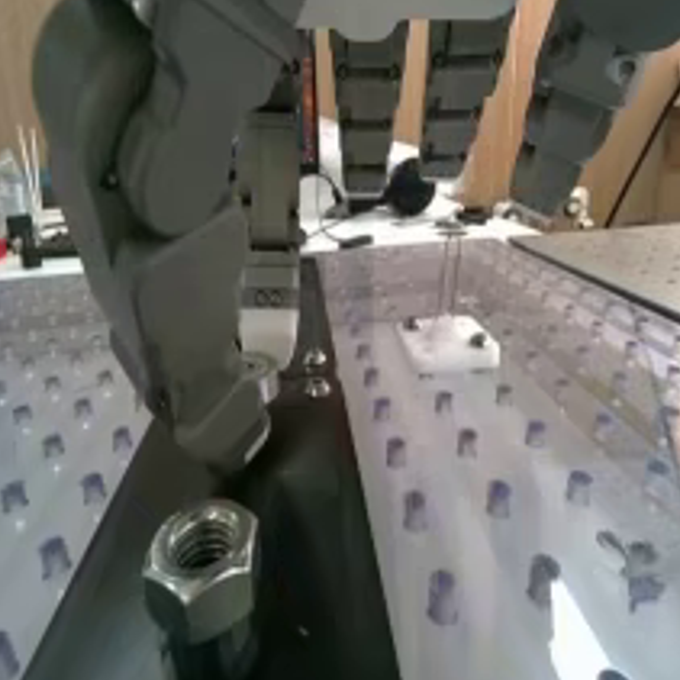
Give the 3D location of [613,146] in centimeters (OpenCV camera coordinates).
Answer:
(163.1, -86.8, 260.7)

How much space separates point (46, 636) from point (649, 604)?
125 mm

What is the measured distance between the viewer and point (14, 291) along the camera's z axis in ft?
1.15

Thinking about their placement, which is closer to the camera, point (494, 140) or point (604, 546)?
point (604, 546)

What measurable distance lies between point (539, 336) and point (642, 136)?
3.10 meters

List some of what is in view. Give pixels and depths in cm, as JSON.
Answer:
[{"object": "dark bar", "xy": [320, 578], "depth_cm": 9.5}, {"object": "bearing", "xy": [201, 578], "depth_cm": 7.2}]

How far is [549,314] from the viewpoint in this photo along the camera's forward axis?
242mm

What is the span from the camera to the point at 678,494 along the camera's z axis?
122 mm

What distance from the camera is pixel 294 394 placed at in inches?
6.45

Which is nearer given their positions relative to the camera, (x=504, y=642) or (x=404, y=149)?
(x=504, y=642)

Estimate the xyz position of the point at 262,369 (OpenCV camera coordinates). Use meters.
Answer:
(-0.025, 0.007, 0.142)

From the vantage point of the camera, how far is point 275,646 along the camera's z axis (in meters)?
0.08

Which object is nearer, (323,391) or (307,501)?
(307,501)

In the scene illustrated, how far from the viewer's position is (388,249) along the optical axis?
0.40 m

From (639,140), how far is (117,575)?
3.28 meters

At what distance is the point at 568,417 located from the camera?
15.7 cm

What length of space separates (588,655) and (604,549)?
0.092 ft

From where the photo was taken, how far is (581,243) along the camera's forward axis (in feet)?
1.27
